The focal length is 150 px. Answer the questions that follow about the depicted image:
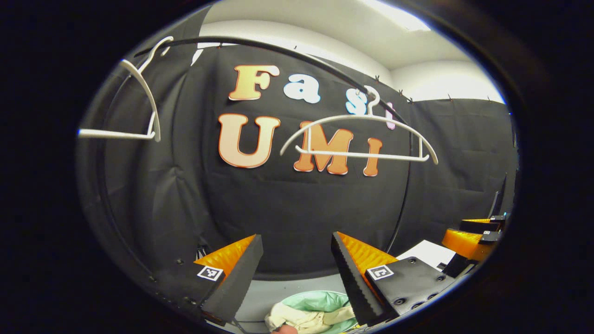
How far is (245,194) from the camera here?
2.438 ft

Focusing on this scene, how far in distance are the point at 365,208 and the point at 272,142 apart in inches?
31.14

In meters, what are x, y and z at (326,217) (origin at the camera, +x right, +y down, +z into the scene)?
(0.181, 0.342, 0.850)

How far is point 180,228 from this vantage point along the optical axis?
1.942ft

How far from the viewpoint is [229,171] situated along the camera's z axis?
2.363 ft

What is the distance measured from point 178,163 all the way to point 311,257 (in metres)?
1.090

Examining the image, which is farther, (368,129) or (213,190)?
(368,129)

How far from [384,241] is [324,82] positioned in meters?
1.558

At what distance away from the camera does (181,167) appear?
0.643 metres

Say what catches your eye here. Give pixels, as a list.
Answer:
- black rail [278, 49]
- round green hamper [320, 300]
- cream garment [308, 319]

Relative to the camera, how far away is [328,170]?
2.752 feet

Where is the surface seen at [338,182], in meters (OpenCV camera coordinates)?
(0.246, 0.095, 0.857)

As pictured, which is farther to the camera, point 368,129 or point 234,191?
point 368,129

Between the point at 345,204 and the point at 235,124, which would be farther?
the point at 345,204

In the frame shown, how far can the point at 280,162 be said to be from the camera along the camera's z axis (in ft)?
2.524

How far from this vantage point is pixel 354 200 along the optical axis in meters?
0.898

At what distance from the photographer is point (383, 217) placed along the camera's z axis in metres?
0.989

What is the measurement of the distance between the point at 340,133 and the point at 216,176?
758 millimetres
